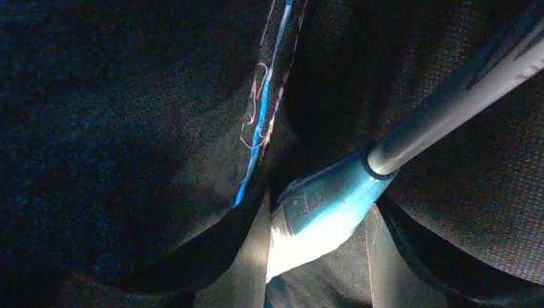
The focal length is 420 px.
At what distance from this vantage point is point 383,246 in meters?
0.102

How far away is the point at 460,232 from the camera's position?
0.409ft

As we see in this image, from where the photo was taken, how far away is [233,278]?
0.081 m

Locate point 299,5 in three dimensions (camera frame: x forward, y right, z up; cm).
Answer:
(12.4, 0.9, 4.5)

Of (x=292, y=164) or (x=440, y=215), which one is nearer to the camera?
(x=440, y=215)

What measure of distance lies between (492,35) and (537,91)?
15 mm

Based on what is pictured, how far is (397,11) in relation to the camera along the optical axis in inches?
3.89

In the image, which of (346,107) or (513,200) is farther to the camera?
(346,107)

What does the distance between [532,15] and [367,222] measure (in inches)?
3.50

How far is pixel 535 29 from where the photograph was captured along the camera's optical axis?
61 mm

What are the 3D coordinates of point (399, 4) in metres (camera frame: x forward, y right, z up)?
(0.097, 0.031, 0.036)

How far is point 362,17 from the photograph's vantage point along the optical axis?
0.109 metres

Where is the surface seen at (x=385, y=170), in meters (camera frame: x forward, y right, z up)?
(0.102, 0.029, -0.004)

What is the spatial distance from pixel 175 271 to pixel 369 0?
3.09 inches

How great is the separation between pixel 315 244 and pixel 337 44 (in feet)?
0.202

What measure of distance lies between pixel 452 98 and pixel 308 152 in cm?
9.1

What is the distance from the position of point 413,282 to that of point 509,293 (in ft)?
0.053

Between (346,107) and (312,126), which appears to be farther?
(312,126)

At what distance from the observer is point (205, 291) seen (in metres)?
0.065

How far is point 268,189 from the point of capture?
0.142 metres

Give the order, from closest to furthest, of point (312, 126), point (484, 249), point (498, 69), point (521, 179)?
point (498, 69) → point (521, 179) → point (484, 249) → point (312, 126)

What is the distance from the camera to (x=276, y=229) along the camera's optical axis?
0.135 m

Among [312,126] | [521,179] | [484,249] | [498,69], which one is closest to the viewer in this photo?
[498,69]
